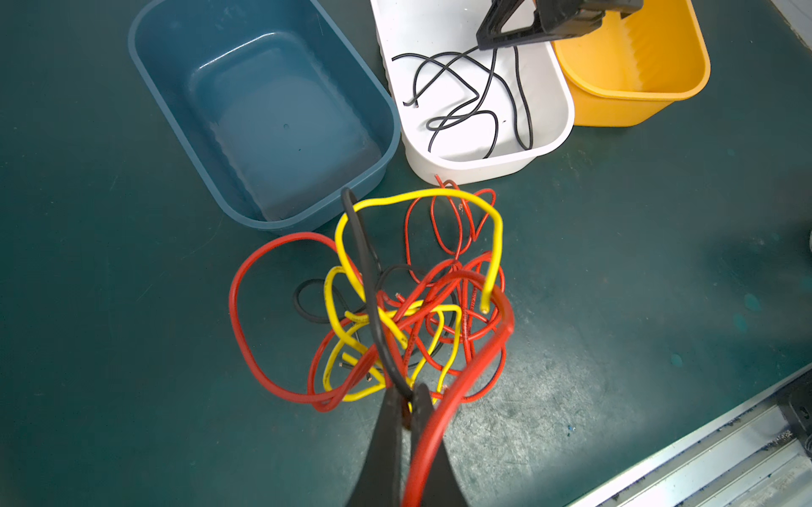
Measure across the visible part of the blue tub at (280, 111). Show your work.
Physical size: about 16.4 cm
Edge pixels: (183, 146), (349, 43)
Size in the image = sqrt((349 - 183)^2 + (146 - 43)^2) = 195 px
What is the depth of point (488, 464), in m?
0.25
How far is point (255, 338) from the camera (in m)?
0.26
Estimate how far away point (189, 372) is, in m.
0.25
